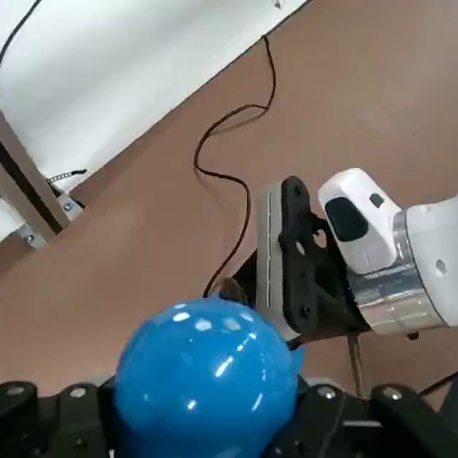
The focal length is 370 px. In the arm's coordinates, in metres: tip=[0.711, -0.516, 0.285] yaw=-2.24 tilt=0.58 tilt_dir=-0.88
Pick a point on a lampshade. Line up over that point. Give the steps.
Lampshade: at (206, 373)
Spot straight below the gripper: (215, 354)
Gap right in the image ≈ -0.006 m
Gap up in the image ≈ -0.013 m
Image right, in the arm's axes = (cos(yaw), sin(yaw)) = (cos(-2.24), sin(-2.24)) = (-0.620, -0.784)
Image up, in the arm's axes = (-sin(yaw), cos(yaw)) = (0.784, -0.620)
Move = gap right · image right + gap up · image up = -0.006 · (-0.620, -0.784) + (-0.013) · (0.784, -0.620) = (-0.006, 0.013) m
Goal = tip + move = (0.711, -0.516) + (-0.006, 0.013) = (0.705, -0.503) m
Length of the move = √((-0.006)² + 0.013²) = 0.014 m
Already lined up (within 0.02 m)? 0.014 < 0.02, so yes
